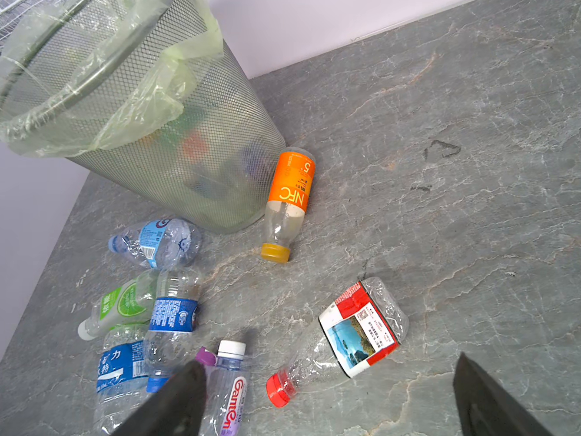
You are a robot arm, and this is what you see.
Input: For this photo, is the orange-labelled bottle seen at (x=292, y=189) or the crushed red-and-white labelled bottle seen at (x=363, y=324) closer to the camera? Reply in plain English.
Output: The crushed red-and-white labelled bottle sits closer.
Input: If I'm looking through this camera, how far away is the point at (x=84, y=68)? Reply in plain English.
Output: Looks like 26.1 centimetres.
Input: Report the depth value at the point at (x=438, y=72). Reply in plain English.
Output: I'd estimate 44.8 centimetres.
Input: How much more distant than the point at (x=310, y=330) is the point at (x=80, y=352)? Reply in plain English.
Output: 21.8 centimetres.
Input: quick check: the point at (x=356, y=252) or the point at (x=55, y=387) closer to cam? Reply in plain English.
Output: the point at (x=356, y=252)
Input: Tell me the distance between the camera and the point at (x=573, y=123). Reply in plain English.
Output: 31.8 centimetres.
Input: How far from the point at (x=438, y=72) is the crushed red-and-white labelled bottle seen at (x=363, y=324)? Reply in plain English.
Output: I'd say 39.3 centimetres.
